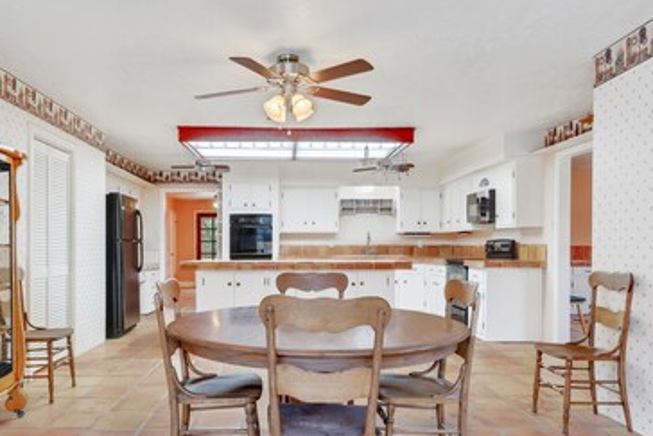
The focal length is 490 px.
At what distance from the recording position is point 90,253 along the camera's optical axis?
16.5 feet

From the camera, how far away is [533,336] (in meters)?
5.63

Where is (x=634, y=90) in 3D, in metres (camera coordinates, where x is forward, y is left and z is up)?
(3.21, -1.87, 0.76)

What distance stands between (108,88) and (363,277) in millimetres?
2784

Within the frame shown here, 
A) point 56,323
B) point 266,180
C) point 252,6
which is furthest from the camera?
point 266,180

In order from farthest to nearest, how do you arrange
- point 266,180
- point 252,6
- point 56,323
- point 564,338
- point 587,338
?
point 266,180
point 564,338
point 56,323
point 587,338
point 252,6

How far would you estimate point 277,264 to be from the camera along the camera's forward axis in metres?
4.70

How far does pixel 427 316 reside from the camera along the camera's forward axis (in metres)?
2.53

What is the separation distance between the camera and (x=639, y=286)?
3071mm

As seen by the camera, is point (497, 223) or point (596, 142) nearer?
point (596, 142)

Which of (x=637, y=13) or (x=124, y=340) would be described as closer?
(x=637, y=13)

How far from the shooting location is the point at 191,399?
203cm

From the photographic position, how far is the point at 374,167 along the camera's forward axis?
5.22 meters

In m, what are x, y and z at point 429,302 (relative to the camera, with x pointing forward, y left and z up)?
(6.87, -1.42, -1.21)

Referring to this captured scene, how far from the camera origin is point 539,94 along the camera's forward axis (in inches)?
174

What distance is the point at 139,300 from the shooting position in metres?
6.61

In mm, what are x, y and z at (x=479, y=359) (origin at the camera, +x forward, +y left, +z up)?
(4805, -1492, -1413)

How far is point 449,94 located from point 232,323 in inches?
118

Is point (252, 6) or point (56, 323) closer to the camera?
point (252, 6)

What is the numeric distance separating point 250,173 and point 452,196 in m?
2.99

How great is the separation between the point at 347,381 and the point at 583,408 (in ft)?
8.58

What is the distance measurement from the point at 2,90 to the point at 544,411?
450cm

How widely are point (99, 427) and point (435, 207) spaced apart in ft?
19.6
